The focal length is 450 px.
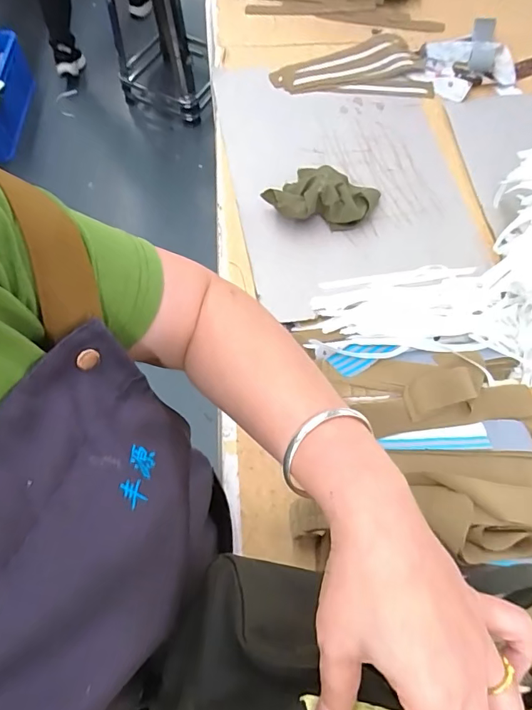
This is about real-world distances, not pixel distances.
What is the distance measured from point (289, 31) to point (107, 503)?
965 mm

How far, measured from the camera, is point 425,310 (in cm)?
58.8

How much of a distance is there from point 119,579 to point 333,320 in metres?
0.459

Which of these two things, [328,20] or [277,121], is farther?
[328,20]

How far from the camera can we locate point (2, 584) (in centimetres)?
18.0

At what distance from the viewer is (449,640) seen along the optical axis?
201 mm

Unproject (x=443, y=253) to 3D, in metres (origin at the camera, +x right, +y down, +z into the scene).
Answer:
(0.263, -0.150, 0.665)

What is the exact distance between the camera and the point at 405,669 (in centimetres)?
19.7

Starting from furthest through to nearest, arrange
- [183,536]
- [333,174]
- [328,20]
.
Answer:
1. [328,20]
2. [333,174]
3. [183,536]

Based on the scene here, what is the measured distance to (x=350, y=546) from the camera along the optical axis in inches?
8.63

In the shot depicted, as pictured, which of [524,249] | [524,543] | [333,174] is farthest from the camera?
[333,174]

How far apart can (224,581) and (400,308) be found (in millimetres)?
415

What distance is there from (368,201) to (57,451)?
24.76 inches

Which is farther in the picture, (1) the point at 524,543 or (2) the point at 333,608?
(1) the point at 524,543

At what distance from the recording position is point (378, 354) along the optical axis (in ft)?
1.881

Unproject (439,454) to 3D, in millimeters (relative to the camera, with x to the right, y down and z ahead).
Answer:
(204, 117, 528)

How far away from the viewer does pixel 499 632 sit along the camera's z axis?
0.759 feet

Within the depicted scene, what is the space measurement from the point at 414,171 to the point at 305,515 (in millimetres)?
577

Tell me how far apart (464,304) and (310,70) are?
0.545m

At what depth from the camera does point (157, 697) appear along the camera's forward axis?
0.305 metres

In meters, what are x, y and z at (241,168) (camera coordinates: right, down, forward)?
(-0.046, -0.358, 0.864)

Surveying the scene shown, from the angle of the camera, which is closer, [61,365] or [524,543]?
[61,365]

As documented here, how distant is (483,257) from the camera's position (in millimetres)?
662
